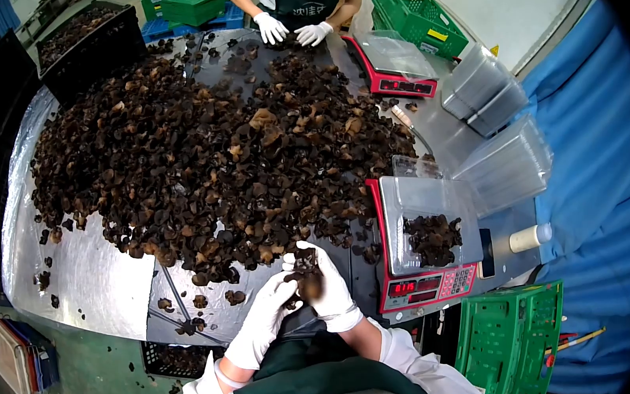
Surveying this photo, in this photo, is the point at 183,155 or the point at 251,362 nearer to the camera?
the point at 251,362

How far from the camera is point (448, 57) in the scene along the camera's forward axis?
1.124m

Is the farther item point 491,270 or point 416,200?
point 491,270

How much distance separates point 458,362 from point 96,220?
43.85 inches

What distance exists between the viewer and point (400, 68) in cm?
73.6

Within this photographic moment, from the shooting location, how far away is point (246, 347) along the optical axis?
1.035ft

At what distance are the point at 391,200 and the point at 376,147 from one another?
0.221m

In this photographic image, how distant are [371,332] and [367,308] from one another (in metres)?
0.201

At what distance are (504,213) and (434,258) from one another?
59.5 cm

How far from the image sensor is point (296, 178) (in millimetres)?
560

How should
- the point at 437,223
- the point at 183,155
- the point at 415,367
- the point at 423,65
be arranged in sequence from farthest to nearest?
1. the point at 423,65
2. the point at 183,155
3. the point at 437,223
4. the point at 415,367

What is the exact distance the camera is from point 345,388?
0.670 ft

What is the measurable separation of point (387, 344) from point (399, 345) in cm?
2.7

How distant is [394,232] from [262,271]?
303mm

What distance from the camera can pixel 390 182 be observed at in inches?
20.75

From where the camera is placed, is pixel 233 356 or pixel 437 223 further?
pixel 437 223

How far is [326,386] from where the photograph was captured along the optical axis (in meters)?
0.210

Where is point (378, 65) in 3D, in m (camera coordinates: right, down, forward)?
(0.220, -0.438, 0.706)

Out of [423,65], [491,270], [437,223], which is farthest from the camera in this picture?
[423,65]

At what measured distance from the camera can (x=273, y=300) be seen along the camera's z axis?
0.361 metres

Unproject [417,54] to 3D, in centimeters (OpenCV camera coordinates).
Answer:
(41.6, -56.3, 77.9)

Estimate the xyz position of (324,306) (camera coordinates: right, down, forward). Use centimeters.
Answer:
(1.9, 18.0, 37.3)

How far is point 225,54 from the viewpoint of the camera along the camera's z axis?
2.416 feet
